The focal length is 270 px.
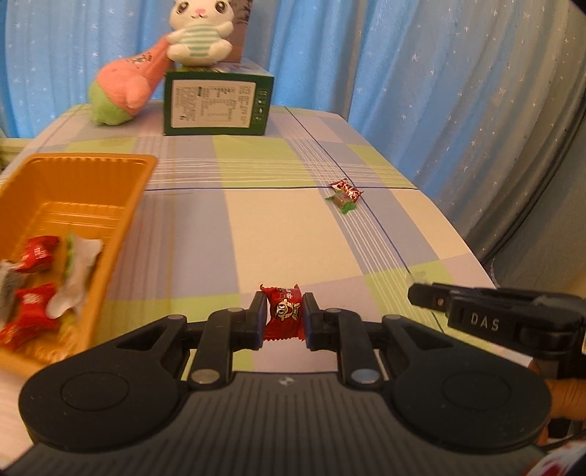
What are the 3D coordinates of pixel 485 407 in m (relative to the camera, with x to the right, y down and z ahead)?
(0.045, 0.040, 0.039)

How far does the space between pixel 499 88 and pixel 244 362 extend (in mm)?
1145

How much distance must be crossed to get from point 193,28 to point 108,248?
42.2 centimetres

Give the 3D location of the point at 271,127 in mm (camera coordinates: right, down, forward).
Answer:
(-31, -228, 573)

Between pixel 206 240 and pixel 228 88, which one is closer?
pixel 206 240

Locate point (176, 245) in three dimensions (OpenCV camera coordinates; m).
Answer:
(-0.122, 0.016, 0.287)

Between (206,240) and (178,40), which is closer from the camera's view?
(206,240)

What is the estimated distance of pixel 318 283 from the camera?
0.293m

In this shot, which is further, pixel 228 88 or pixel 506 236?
pixel 506 236

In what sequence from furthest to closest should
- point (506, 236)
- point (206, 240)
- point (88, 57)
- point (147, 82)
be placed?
point (506, 236) > point (88, 57) > point (147, 82) > point (206, 240)

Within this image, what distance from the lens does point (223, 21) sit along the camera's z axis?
1.270 feet

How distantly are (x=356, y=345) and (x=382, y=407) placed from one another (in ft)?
0.092

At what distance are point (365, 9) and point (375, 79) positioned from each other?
25.3 centimetres

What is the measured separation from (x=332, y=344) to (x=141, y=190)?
0.236 meters

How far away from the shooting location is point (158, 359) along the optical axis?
6.4 cm

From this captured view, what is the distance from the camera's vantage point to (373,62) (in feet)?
2.280

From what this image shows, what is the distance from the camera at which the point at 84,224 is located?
27.2 cm

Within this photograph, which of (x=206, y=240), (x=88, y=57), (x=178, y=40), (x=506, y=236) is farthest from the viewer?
(x=506, y=236)

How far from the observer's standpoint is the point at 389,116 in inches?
32.25

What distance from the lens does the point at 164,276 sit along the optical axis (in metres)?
0.255

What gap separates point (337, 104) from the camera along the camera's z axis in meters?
0.759

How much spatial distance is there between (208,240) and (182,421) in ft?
0.887

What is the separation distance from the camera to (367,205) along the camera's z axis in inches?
16.66
